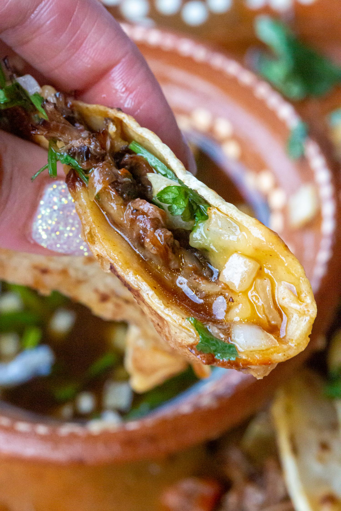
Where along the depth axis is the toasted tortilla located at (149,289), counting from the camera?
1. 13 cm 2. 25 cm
1.
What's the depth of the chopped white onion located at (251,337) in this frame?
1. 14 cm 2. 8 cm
1.
